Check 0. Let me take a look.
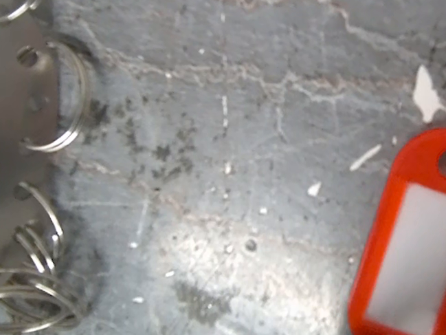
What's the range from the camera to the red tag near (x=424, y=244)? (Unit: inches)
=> About 3.4 inches
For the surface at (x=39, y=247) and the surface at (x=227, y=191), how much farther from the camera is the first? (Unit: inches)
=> About 0.9 inches
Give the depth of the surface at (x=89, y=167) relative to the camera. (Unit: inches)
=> About 4.9 inches
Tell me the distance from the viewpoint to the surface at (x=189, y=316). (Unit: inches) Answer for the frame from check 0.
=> About 4.7 inches
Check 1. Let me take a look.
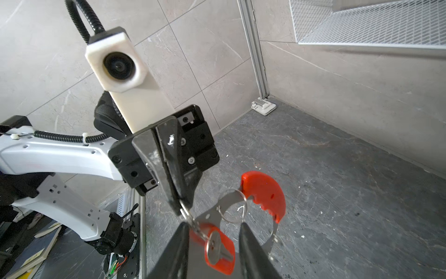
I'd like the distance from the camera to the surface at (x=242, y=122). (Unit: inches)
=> About 28.1 inches
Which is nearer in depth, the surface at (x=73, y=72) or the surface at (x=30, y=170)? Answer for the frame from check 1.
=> The surface at (x=30, y=170)
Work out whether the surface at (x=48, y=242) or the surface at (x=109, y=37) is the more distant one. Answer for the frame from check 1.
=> The surface at (x=48, y=242)
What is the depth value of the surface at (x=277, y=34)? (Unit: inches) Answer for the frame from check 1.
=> About 21.6 inches
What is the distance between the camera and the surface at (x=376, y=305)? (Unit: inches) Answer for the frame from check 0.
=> About 3.7 inches
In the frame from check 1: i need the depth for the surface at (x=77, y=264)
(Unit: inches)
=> About 22.3 inches
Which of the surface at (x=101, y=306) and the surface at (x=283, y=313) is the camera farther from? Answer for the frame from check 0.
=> The surface at (x=101, y=306)
